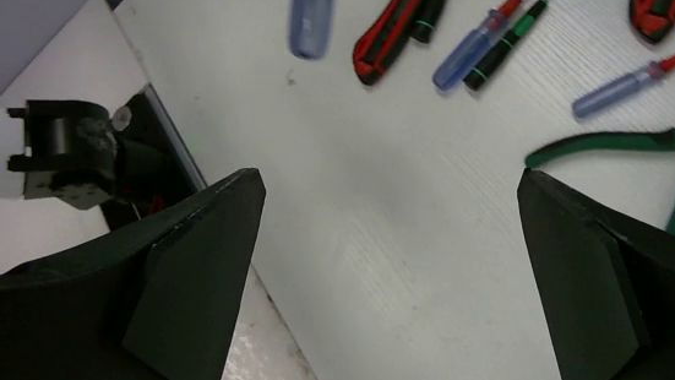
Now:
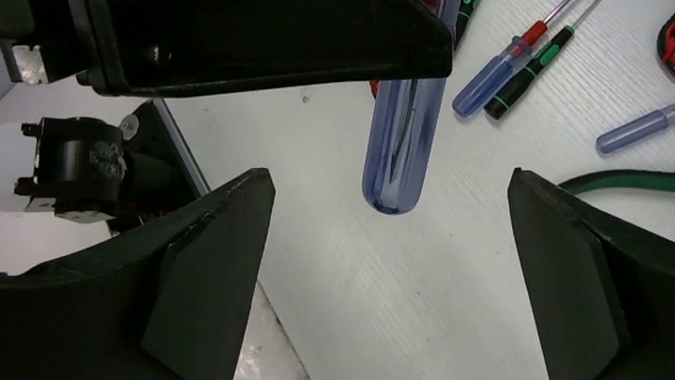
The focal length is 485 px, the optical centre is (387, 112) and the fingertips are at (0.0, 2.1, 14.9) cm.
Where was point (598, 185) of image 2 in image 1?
[575, 148]
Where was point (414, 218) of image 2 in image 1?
[398, 191]
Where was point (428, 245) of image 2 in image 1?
[412, 216]
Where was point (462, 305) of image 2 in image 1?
[447, 272]
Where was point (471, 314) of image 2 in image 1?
[456, 280]
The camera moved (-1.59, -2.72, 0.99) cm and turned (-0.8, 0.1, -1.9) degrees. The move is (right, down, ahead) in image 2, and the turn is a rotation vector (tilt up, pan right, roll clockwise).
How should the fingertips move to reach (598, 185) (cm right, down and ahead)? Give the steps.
Same point in image 1: (575, 148)
Lens distortion: small
Without the rotation = (575, 148) rotated by (0.8, -0.1, 1.9) degrees = (573, 147)
Disparity in y = 147 - 185 = -38 px
Pixels from centre = 147 - 112 = 35 px
Depth = (focal length * move down - pixels from centre * move ahead) / disparity = (485 * (-2.72) - 35 * 0.99) / (-38) = (-1319.2 - 34.65) / (-38) = -1353.85 / (-38) = 35.6 cm
Right of the camera ~ 15.6 cm
Down from the camera ~ 5.4 cm
Offset = (right, down, depth) - fingertips = (15.6, 5.4, 35.6) - (0.0, 2.1, 14.9) = (15.6, 3.3, 20.7) cm
Between the fingers? no
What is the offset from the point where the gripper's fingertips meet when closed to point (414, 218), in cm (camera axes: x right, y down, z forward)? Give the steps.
Same point in image 1: (398, 191)
Lens distortion: small
Without the rotation = (398, 191) rotated by (0.8, -0.1, 1.9) degrees = (395, 184)
Disparity in y = 184 - 218 = -34 px
Pixels from centre = 184 - 112 = 72 px
Depth = (focal length * move down - pixels from centre * move ahead) / disparity = (485 * (-2.72) - 72 * 0.99) / (-34) = (-1319.2 - 71.28) / (-34) = -1390.48 / (-34) = 40.9 cm
Right of the camera = (x - centre x) * depth / focal length = (414 - 387) * 40.9 / 485 = 2.3 cm
Down from the camera = (y - centre y) * depth / focal length = (218 - 112) * 40.9 / 485 = 8.9 cm
Offset = (right, down, depth) - fingertips = (2.3, 8.9, 40.9) - (0.0, 2.1, 14.9) = (2.3, 6.8, 26.0) cm
Between the fingers? no
